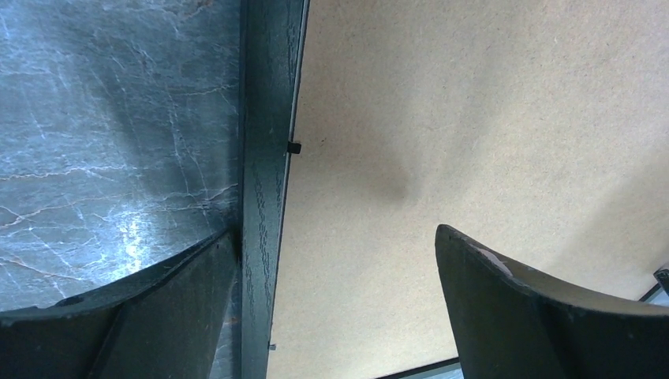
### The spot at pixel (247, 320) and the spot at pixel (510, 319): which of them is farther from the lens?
The spot at pixel (247, 320).

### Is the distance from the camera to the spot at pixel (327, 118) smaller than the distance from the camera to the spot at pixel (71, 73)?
Nope.

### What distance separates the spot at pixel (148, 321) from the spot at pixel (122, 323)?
0.4 in.

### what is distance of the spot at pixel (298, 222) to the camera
5.9 in.

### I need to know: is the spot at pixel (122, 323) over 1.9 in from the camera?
Yep.

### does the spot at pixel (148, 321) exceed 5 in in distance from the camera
Nope.

